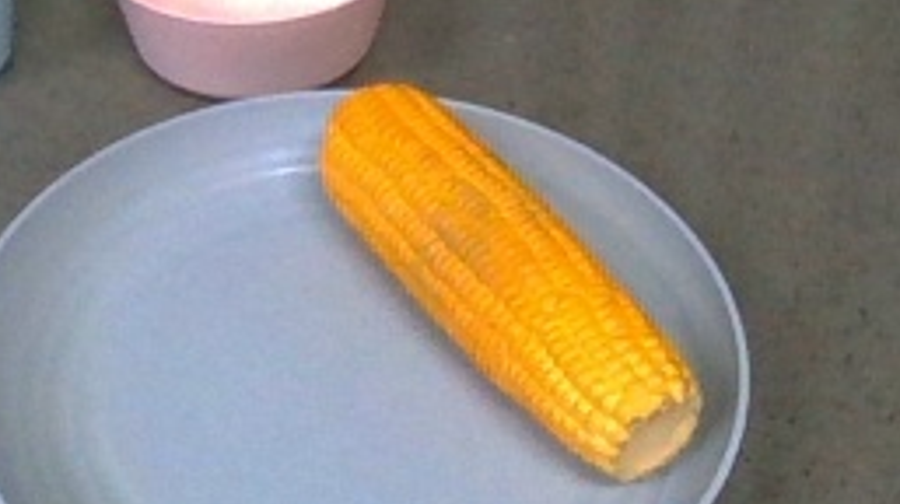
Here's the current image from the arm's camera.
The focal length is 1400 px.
(1) Determine the physical width of the corn. Tell me briefly.
Solution: Approximately 4.7 cm.
(2) Please estimate how far the corn near (x=506, y=271) lies from the plate near (x=229, y=428). Tell me briefly.
Solution: Looks like 9.2 cm.
